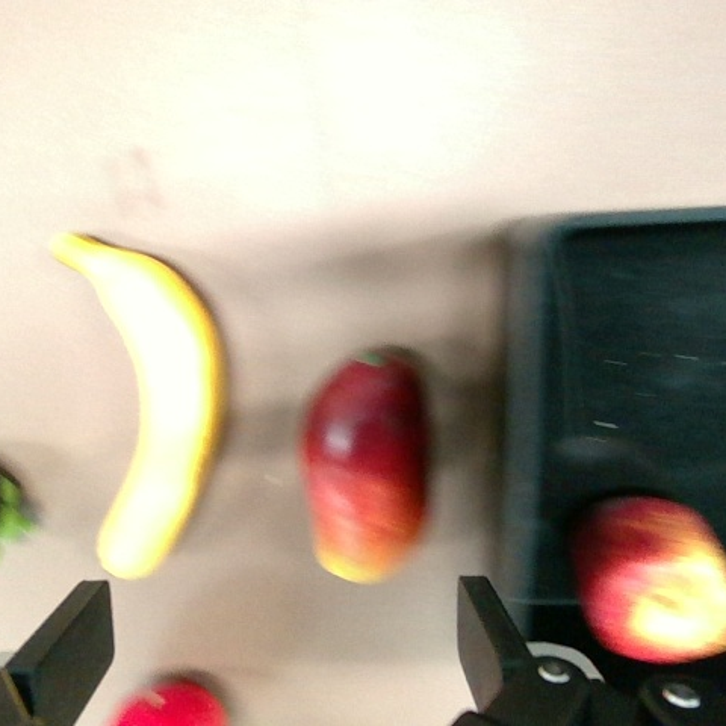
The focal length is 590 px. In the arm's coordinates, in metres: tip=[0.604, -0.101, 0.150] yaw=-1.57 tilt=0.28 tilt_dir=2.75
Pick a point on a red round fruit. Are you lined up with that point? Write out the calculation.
Red round fruit: pixel (171, 704)
Spot straight below the gripper: (326, 432)
Error right in the image ≈ -0.100 m
Error up in the image ≈ -0.194 m
Image right, in the arm's axes = (cos(yaw), sin(yaw)) = (cos(-1.57), sin(-1.57)) = (0.001, -1.000)
Image up, in the arm's axes = (-sin(yaw), cos(yaw)) = (1.000, 0.001)
Move = error right × image right + error up × image up = -0.100 × (0.001, -1.000) + (-0.194) × (1.000, 0.001) = (-0.194, 0.100) m
Target = tip + move = (0.604, -0.101) + (-0.194, 0.100) = (0.410, -0.001) m
Distance to move = √((-0.194)² + 0.100²) = 0.218 m
Lined up (within 0.02 m)? 0.218 ≥ 0.02, so no
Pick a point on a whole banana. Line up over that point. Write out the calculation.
Whole banana: pixel (162, 403)
Spot straight below the gripper: (326, 432)
Error right in the image ≈ -0.086 m
Error up in the image ≈ 0.000 m
Image right, in the arm's axes = (cos(yaw), sin(yaw)) = (cos(-1.57), sin(-1.57)) = (0.001, -1.000)
Image up, in the arm's axes = (-sin(yaw), cos(yaw)) = (1.000, 0.001)
Move = error right × image right + error up × image up = -0.086 × (0.001, -1.000) + 0.000 × (1.000, 0.001) = (0.000, 0.086) m
Target = tip + move = (0.604, -0.101) + (0.000, 0.086) = (0.604, -0.015) m
Distance to move = √(0.000² + 0.086²) = 0.086 m
Lined up already (within 0.02 m)? 0.086 ≥ 0.02, so no
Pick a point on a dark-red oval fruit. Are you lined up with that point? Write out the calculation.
Dark-red oval fruit: pixel (365, 462)
Spot straight below the gripper: (326, 432)
Error right in the image ≈ 0.017 m
Error up in the image ≈ -0.013 m
Image right, in the arm's axes = (cos(yaw), sin(yaw)) = (cos(-1.57), sin(-1.57)) = (0.001, -1.000)
Image up, in the arm's axes = (-sin(yaw), cos(yaw)) = (1.000, 0.001)
Move = error right × image right + error up × image up = 0.017 × (0.001, -1.000) + (-0.013) × (1.000, 0.001) = (-0.013, -0.017) m
Target = tip + move = (0.604, -0.101) + (-0.013, -0.017) = (0.591, -0.118) m
Distance to move = √((-0.013)² + (-0.017)²) = 0.021 m
Lined up (within 0.02 m)? 0.021 ≥ 0.02, so no
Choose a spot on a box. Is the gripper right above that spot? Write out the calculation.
Box: pixel (682, 335)
Spot straight below the gripper: (326, 432)
Error right in the image ≈ 0.170 m
Error up in the image ≈ 0.030 m
Image right, in the arm's axes = (cos(yaw), sin(yaw)) = (cos(-1.57), sin(-1.57)) = (0.001, -1.000)
Image up, in the arm's axes = (-sin(yaw), cos(yaw)) = (1.000, 0.001)
Move = error right × image right + error up × image up = 0.170 × (0.001, -1.000) + 0.030 × (1.000, 0.001) = (0.030, -0.170) m
Target = tip + move = (0.604, -0.101) + (0.030, -0.170) = (0.634, -0.271) m
Distance to move = √(0.030² + (-0.170)²) = 0.173 m
Lined up (within 0.02 m)? 0.173 ≥ 0.02, so no
